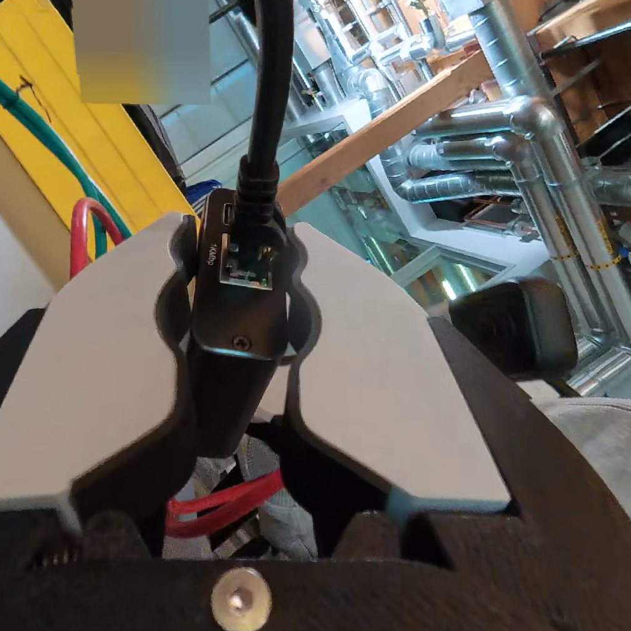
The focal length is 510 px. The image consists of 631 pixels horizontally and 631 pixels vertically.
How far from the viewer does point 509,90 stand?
9.306 ft

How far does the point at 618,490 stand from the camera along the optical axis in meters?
0.350

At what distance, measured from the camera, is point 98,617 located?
0.165 ft

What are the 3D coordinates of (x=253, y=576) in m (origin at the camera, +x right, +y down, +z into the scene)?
(-0.007, 0.026, 0.055)

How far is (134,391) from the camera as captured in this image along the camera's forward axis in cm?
7.6

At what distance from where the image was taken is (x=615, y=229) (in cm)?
334.5

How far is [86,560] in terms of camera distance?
0.056 m

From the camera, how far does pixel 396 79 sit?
425.4 cm

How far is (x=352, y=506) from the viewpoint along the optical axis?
73mm

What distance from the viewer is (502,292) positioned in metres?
0.240
